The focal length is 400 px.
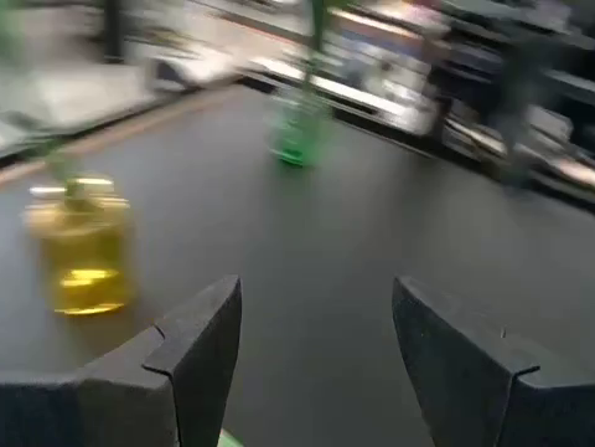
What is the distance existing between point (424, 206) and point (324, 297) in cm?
23.5

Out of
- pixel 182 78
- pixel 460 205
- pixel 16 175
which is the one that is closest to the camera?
pixel 16 175

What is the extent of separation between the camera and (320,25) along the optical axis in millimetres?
445

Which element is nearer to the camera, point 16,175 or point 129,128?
point 16,175

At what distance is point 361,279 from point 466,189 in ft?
0.956

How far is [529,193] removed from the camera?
621 millimetres

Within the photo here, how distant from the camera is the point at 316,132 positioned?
1.748 feet

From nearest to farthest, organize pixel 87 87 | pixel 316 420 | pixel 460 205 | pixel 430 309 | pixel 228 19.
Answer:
pixel 430 309
pixel 316 420
pixel 460 205
pixel 87 87
pixel 228 19

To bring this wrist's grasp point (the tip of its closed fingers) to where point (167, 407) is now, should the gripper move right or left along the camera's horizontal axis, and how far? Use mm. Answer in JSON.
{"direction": "left", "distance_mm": 25}

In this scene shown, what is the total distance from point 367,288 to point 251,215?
150 mm

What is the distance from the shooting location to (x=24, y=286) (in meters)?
0.311

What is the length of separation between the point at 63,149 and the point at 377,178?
40.9cm

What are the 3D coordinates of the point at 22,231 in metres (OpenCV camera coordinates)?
(-0.253, 0.007, 0.360)

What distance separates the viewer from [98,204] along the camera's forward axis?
275 mm

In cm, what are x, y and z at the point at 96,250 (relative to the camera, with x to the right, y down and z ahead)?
(-14.2, 1.9, 27.7)

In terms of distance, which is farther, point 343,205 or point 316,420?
point 343,205

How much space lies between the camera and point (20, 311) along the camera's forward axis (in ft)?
0.963

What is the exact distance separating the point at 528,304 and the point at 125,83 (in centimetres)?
349.6

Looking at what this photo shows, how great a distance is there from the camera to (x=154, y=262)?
360 mm

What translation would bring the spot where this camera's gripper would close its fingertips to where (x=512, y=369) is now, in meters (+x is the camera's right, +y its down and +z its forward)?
(0.026, 0.002, -0.048)

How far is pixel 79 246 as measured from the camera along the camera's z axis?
269 mm

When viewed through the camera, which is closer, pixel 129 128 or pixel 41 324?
pixel 41 324

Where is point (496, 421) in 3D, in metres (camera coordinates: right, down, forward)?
(0.032, 0.032, 0.064)

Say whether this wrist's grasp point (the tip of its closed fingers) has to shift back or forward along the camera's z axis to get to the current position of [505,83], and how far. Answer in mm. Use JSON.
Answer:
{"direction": "forward", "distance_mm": 122}

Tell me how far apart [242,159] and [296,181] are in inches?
3.25

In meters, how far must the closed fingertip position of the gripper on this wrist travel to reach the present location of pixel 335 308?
0.254

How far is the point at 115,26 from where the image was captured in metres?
3.429
